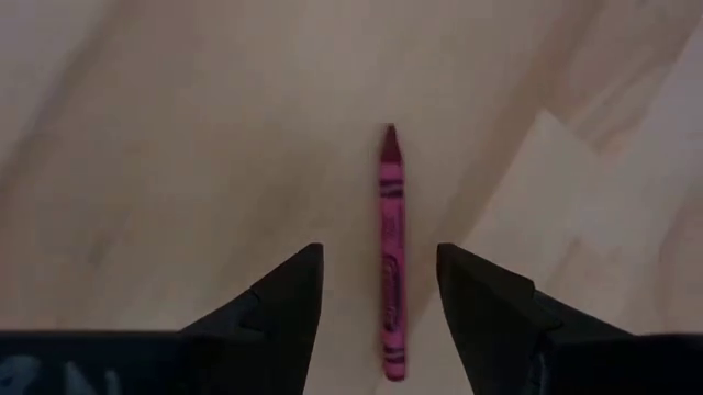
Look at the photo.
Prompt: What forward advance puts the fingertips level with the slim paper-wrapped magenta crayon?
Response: approximately 2.2 cm

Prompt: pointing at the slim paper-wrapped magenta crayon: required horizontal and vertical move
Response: right by 0.3 cm, up by 2.7 cm

